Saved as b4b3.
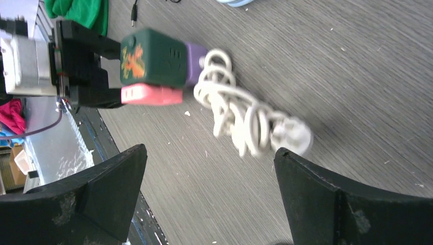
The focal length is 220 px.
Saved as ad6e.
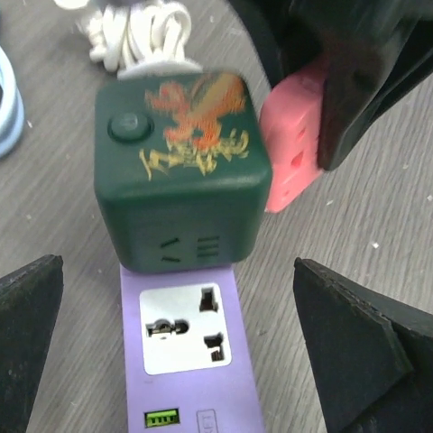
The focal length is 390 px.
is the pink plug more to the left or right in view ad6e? Right.
